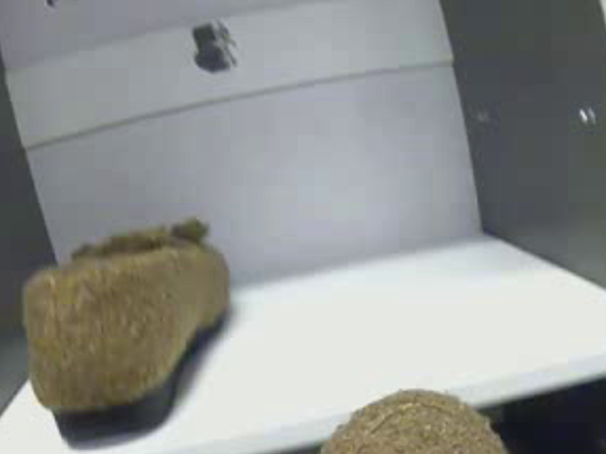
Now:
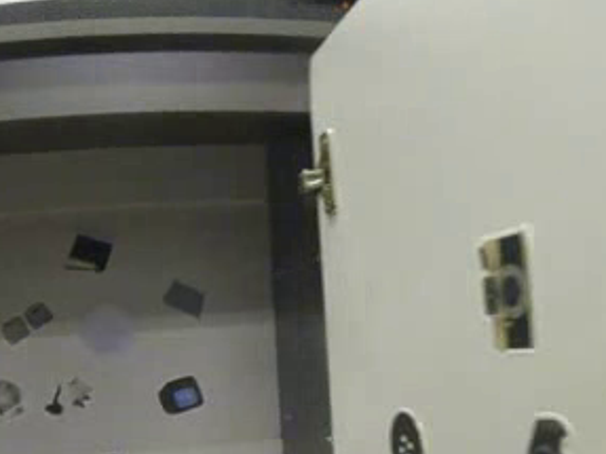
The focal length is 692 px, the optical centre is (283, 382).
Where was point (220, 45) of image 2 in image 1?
out of view
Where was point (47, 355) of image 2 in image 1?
out of view
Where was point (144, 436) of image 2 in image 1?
out of view
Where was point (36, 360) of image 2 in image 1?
out of view
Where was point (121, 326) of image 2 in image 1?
out of view
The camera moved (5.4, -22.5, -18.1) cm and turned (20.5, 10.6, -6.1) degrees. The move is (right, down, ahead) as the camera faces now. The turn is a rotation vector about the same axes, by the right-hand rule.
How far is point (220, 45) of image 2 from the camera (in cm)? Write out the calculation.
Same point in image 1: out of view, so can't triangulate
Estimated depth: about 44.4 cm
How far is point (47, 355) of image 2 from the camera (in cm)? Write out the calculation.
Same point in image 1: out of view, so can't triangulate
Estimated depth: about 69.2 cm
